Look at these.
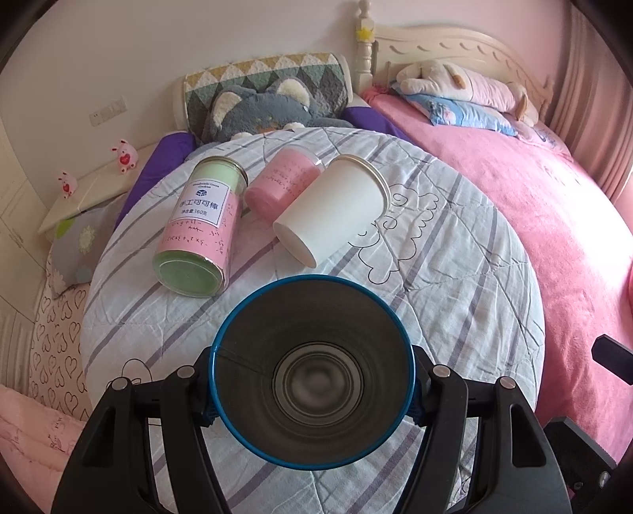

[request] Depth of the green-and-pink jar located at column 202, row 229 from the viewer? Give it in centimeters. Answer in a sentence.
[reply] Along the camera's viewing axis, the green-and-pink jar located at column 202, row 229 is 17.4 centimeters out.
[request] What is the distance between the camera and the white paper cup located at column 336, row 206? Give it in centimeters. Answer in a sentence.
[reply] In this image, the depth of the white paper cup located at column 336, row 206 is roughly 19.4 centimeters.
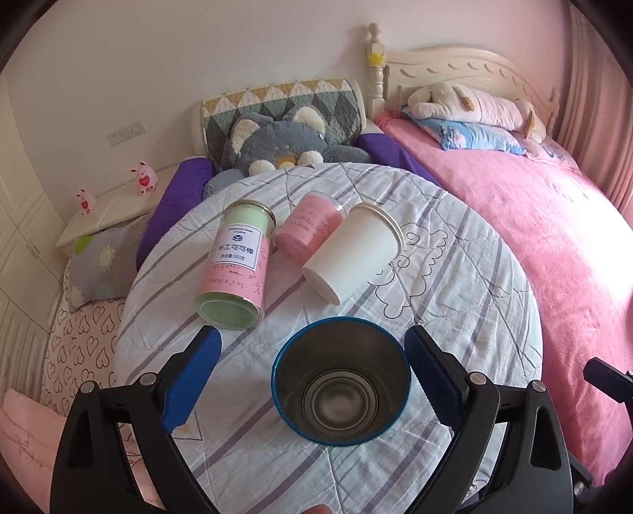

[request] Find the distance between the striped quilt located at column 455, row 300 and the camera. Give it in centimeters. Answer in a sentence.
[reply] The estimated depth of the striped quilt located at column 455, row 300 from the camera is 23.3 centimeters.
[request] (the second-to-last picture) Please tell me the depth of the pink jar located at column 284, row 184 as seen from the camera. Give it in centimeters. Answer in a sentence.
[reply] The depth of the pink jar located at column 284, row 184 is 21.8 centimeters.
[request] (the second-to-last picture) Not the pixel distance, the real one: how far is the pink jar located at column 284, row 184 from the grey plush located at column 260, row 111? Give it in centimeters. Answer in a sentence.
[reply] The vector from the pink jar located at column 284, row 184 to the grey plush located at column 260, row 111 has a length of 69.7 centimeters.
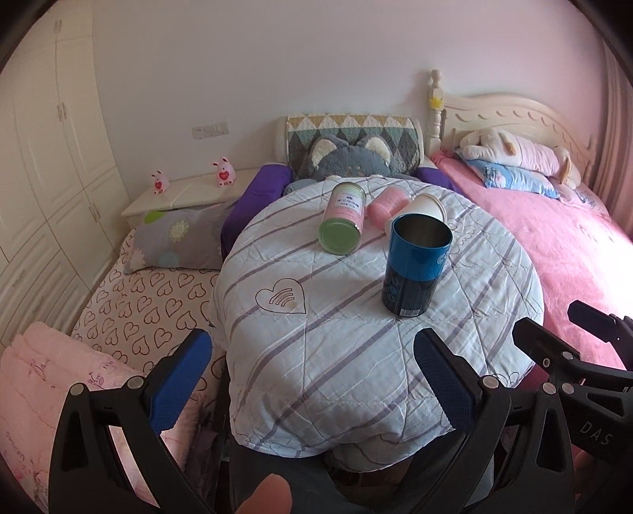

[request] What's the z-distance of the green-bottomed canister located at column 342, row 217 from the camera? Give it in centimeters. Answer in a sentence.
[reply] Looking through the camera, the green-bottomed canister located at column 342, row 217 is about 33.8 centimeters away.
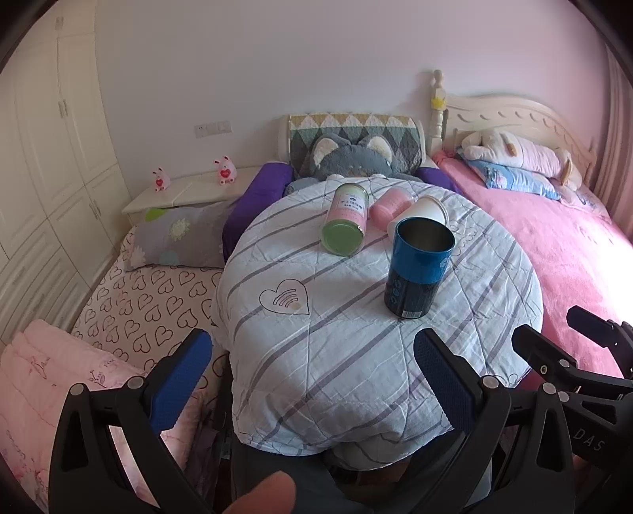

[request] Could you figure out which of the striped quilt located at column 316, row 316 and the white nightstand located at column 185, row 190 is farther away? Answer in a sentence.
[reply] Between the striped quilt located at column 316, row 316 and the white nightstand located at column 185, row 190, the more distant from the lens is the white nightstand.
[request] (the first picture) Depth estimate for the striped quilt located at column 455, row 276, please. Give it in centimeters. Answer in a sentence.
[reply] The striped quilt located at column 455, row 276 appears at a camera distance of 20.4 centimeters.
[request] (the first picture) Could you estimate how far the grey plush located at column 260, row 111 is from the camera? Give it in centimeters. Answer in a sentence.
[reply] The camera sees the grey plush located at column 260, row 111 at a depth of 72.6 centimeters.
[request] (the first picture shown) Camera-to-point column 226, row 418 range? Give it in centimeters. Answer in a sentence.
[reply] The z-distance from the camera to point column 226, row 418 is 5.9 centimeters.
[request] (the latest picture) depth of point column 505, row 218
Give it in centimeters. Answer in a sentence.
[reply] Relative to the camera, point column 505, row 218 sits at a depth of 70.1 centimeters.
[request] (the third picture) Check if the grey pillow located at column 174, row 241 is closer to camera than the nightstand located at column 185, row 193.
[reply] Yes.
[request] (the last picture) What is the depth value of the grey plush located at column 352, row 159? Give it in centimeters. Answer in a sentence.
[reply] The z-distance from the camera to the grey plush located at column 352, row 159 is 99.5 centimeters.
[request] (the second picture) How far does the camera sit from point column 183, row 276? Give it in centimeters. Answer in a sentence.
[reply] The distance between the lens and point column 183, row 276 is 28.5 centimeters.
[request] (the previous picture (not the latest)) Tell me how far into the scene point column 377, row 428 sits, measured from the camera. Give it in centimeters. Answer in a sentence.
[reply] Point column 377, row 428 lies at roughly 19.9 centimeters from the camera.
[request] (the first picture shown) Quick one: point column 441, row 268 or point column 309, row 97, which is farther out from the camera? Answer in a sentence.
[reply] For point column 309, row 97 versus point column 441, row 268, the deeper object is point column 309, row 97.
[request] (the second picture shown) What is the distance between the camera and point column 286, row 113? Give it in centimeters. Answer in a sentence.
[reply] Measured from the camera, point column 286, row 113 is 82.5 centimeters away.
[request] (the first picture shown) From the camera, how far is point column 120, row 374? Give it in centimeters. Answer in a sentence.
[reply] Point column 120, row 374 sits 15.2 centimeters from the camera.
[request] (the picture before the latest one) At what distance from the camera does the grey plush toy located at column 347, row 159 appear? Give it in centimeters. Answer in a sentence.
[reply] The z-distance from the camera to the grey plush toy located at column 347, row 159 is 99.9 centimeters.
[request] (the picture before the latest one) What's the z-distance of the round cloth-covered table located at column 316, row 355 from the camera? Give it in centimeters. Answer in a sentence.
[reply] The distance between the camera and the round cloth-covered table located at column 316, row 355 comes out to 24.9 centimeters.
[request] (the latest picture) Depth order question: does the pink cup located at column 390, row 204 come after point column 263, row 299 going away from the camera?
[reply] Yes.
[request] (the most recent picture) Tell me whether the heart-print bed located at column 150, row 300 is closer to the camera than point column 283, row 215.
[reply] No.
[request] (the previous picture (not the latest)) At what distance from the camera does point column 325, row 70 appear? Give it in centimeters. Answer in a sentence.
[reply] Point column 325, row 70 has a depth from the camera of 100.7 centimeters.
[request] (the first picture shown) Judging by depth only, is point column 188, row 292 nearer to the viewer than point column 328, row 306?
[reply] No.
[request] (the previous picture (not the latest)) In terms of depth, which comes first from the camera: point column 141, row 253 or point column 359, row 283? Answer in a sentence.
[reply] Comparing point column 141, row 253 and point column 359, row 283, the smaller distance from the camera belongs to point column 359, row 283.
